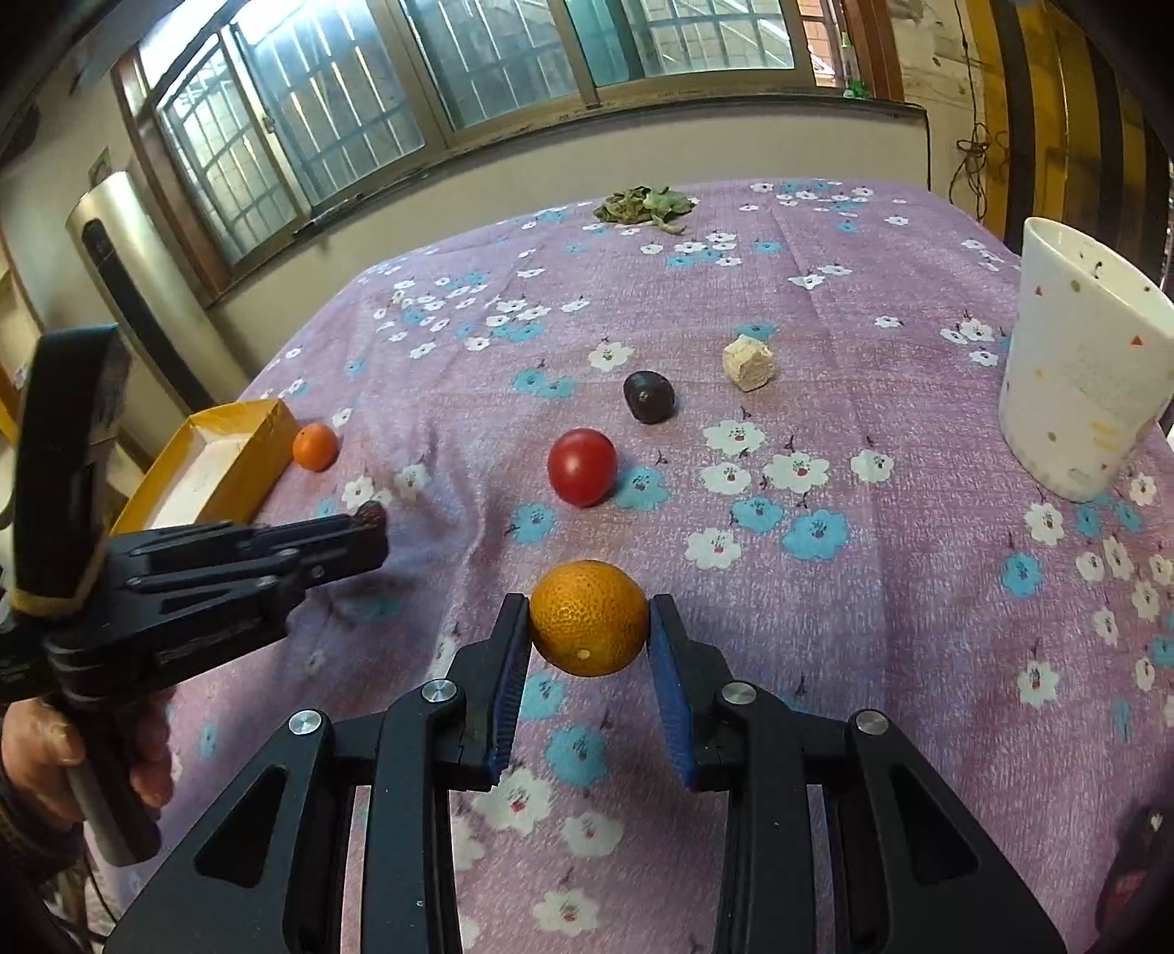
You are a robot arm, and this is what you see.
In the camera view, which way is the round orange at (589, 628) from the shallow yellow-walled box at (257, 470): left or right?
Right
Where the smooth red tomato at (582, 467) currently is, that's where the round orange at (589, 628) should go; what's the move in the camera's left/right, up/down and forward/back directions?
Left: 2 mm, up: 42 mm, forward: 75 mm
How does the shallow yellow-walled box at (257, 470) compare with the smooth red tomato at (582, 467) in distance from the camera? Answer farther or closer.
Farther
